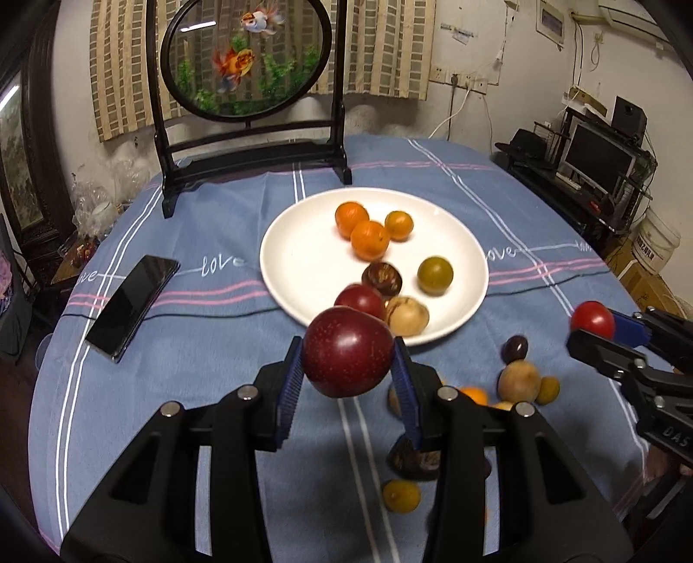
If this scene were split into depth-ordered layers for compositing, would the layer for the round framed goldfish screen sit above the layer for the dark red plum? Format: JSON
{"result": "no"}
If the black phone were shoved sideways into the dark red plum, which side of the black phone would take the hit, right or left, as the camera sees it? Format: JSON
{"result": "right"}
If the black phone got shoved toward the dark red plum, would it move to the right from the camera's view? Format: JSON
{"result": "yes"}
